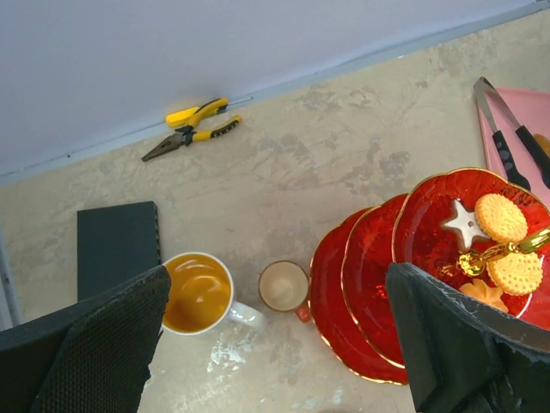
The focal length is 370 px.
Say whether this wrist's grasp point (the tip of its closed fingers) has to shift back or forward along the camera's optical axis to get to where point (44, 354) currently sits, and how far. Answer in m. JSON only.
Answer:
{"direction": "back", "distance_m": 0.067}

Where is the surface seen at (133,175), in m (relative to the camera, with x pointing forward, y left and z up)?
(0.566, 0.209, 0.045)

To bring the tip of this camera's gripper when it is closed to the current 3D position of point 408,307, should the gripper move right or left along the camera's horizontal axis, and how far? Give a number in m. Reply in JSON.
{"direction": "right", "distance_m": 0.045}

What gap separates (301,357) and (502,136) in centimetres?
49.2

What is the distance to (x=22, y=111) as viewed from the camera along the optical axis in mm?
499

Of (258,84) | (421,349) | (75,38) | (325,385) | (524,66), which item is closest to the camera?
(421,349)

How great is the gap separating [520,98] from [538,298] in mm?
516

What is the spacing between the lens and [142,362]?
12.6 cm

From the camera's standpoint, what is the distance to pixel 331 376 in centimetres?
48.0

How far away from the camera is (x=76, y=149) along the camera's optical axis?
1.927 feet

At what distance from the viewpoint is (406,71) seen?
2.167 feet

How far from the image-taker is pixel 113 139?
590 mm

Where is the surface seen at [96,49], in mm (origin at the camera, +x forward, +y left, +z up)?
(464, 215, 190)

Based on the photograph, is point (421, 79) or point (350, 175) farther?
point (421, 79)

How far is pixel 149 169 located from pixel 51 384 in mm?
516

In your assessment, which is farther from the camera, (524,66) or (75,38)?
(524,66)

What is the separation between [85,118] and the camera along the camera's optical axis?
54.9cm

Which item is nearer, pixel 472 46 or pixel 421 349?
pixel 421 349

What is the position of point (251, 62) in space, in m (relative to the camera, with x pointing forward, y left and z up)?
(0.586, 0.036, 0.226)

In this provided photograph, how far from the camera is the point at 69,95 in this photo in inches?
19.91

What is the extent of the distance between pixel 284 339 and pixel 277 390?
0.063 metres

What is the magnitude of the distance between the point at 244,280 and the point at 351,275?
0.710 feet

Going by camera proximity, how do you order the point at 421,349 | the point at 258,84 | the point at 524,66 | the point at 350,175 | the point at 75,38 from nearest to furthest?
the point at 421,349 → the point at 75,38 → the point at 350,175 → the point at 258,84 → the point at 524,66

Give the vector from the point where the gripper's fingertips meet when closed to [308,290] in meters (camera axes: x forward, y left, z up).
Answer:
(0.359, -0.042, -0.089)

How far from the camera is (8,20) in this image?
15.69 inches

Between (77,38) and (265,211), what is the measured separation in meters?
0.314

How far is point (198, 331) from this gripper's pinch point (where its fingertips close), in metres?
0.268
